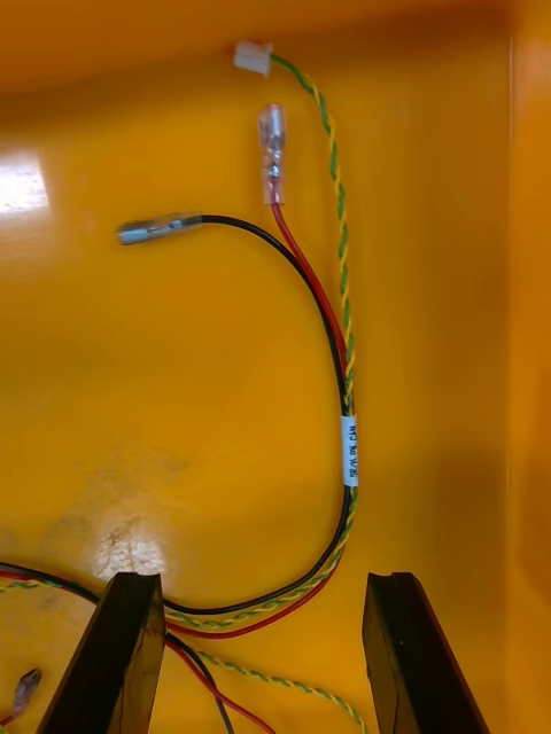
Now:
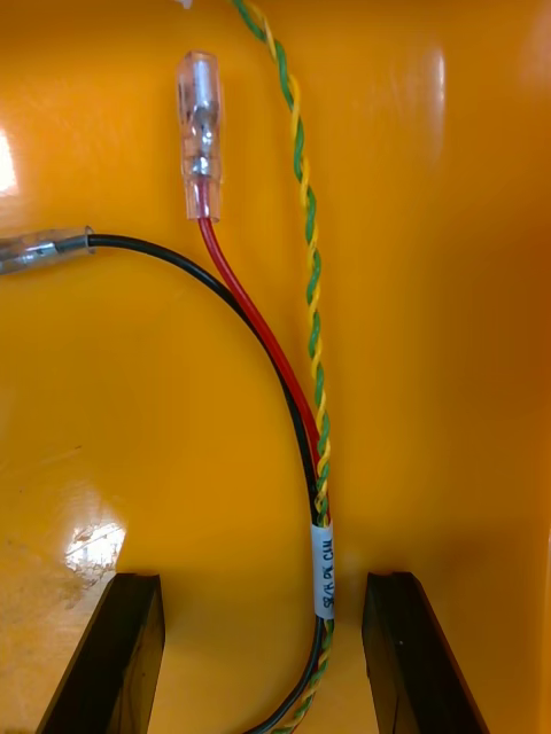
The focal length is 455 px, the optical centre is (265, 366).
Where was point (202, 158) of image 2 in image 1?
[274, 167]
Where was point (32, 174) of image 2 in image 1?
[167, 178]
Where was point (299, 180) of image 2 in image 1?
[333, 180]
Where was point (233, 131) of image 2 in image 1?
[293, 149]
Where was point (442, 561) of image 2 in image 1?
[434, 446]
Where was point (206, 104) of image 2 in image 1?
[278, 134]
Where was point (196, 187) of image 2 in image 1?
[271, 184]
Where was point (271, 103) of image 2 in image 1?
[316, 132]
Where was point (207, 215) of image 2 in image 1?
[277, 201]
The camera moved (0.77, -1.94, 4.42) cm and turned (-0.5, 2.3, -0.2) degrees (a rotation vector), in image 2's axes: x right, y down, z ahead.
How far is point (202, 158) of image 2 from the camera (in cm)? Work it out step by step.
In image 1: (274, 167)
Lens distortion: small
Corrected for the turn = (274, 167) rotated by (0.5, -2.3, 0.2) degrees = (256, 162)
Disparity in x = 256 - 202 = 54 px
Pixels from centre = 256 - 265 = -9 px
Depth = (focal length × move right - pixels from centre × move ahead) / disparity = (455 × 0.77 - (-9) × 4.42) / 54 = (350.35 - (-39.78)) / 54 = 390.13 / 54 = 7.2 cm
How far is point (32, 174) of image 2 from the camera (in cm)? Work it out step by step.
In image 1: (167, 178)
Lens distortion: small
Corrected for the turn = (167, 178) rotated by (0.5, -2.3, 0.2) degrees = (148, 171)
Disparity in x = 148 - 32 = 116 px
Pixels from centre = 148 - 265 = -117 px
Depth = (focal length × move right - pixels from centre × move ahead) / disparity = (455 × 0.77 - (-117) × 4.42) / 116 = (350.35 - (-517.14)) / 116 = 867.49 / 116 = 7.5 cm
